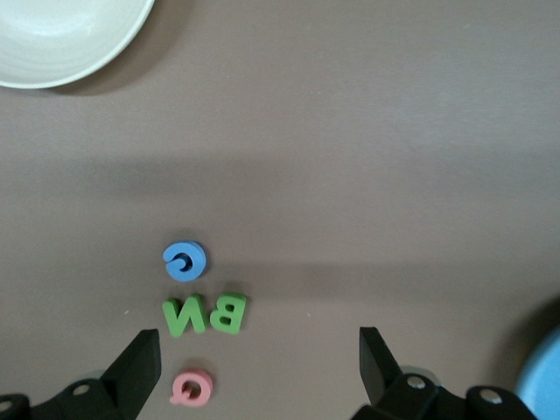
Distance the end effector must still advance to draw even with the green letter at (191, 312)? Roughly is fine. 0.10 m.
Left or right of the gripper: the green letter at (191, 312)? Left.
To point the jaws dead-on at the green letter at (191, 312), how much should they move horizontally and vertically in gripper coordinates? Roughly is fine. 0.06 m to the left; 0.03 m down.
